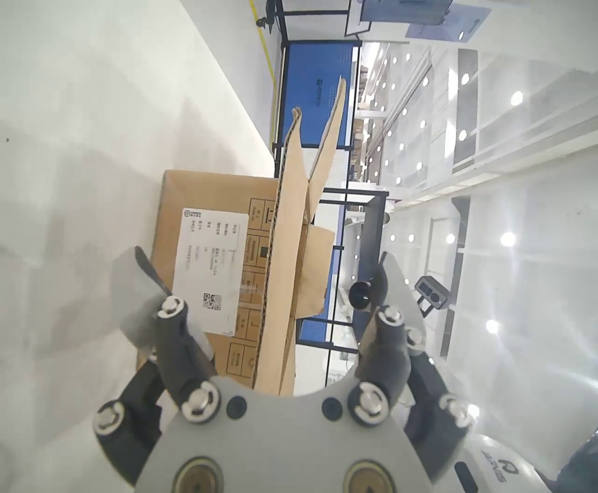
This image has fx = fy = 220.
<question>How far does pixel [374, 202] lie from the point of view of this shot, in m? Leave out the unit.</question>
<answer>1.17</answer>
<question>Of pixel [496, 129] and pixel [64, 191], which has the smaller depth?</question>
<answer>pixel [64, 191]</answer>
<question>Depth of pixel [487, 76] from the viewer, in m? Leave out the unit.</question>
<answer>3.53</answer>
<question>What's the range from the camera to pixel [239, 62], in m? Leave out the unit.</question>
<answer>1.72</answer>
